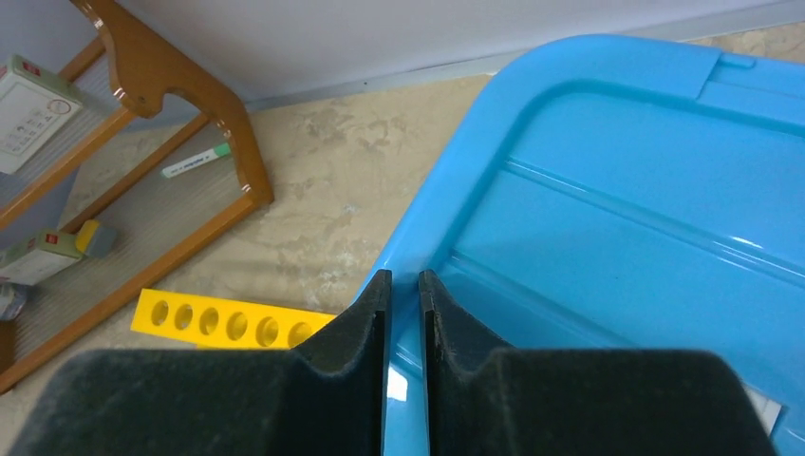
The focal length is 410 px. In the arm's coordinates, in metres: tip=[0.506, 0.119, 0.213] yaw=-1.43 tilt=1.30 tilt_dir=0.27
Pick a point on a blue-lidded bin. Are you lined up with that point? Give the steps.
Blue-lidded bin: pixel (602, 222)
Going straight down, the gripper lands at: (422, 286)
Gap right in the picture ≈ 0.068 m
Gap up in the picture ≈ 0.017 m
Picture right, in the arm's axes = (cos(yaw), sin(yaw)) = (cos(-1.43), sin(-1.43)) = (0.140, -0.990)
Picture up, in the arm's axes = (-sin(yaw), cos(yaw)) = (0.990, 0.140)
Move = gap right × picture right + gap up × picture up = 0.068 × (0.140, -0.990) + 0.017 × (0.990, 0.140) = (0.026, -0.065) m
Target = tip + move = (0.506, 0.119) + (0.026, -0.065) = (0.532, 0.054) m
Distance to move = √(0.026² + (-0.065)²) = 0.070 m
Lined up (within 0.02 m)? 0.070 ≥ 0.02, so no
